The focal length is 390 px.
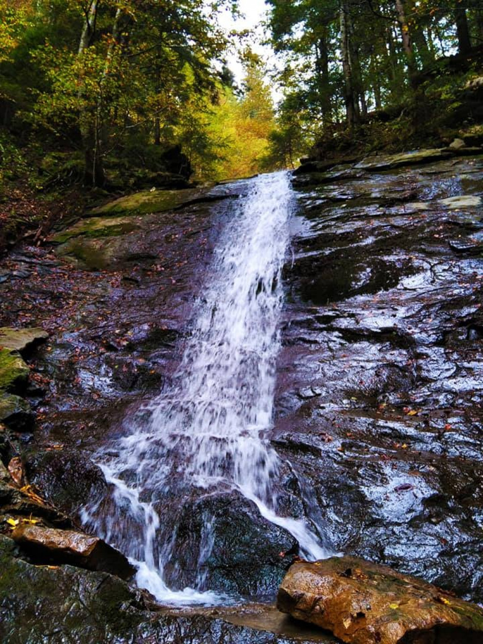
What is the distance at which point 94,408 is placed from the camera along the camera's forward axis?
225 inches

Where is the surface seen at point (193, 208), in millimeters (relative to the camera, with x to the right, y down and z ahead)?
(-1435, -3390, 11602)

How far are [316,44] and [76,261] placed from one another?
15300mm

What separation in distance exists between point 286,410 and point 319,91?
15203 millimetres

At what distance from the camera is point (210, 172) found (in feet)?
69.2

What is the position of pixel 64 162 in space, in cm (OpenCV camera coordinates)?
(-603, -546, 1327)

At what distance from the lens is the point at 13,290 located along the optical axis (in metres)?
8.09

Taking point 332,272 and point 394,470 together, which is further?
point 332,272

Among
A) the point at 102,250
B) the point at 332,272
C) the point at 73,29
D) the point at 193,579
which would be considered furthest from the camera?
the point at 73,29

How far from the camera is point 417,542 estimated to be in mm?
3244

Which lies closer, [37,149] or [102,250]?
[102,250]

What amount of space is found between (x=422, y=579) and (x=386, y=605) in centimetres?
110

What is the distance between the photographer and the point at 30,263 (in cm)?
918

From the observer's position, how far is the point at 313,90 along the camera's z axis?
16.3 m

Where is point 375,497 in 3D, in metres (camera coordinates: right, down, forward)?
(1.28, 1.68, 3.70)

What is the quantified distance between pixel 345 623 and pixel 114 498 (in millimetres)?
2693

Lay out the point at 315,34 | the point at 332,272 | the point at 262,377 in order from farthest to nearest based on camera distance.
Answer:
the point at 315,34 > the point at 332,272 > the point at 262,377

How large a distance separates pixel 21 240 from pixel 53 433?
262 inches

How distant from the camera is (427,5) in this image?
34.0 feet

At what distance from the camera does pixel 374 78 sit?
1402 cm

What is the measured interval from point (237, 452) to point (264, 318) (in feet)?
10.8

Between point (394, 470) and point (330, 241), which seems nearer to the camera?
point (394, 470)

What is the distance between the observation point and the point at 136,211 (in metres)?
11.7
